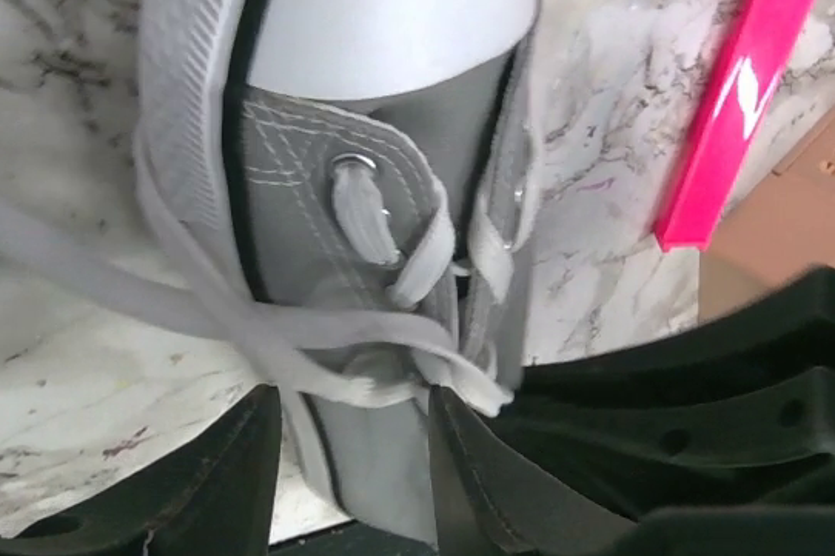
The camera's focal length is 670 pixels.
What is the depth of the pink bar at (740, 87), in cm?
29.8
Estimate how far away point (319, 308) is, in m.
0.142
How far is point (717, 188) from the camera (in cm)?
31.9
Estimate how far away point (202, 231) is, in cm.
13.6
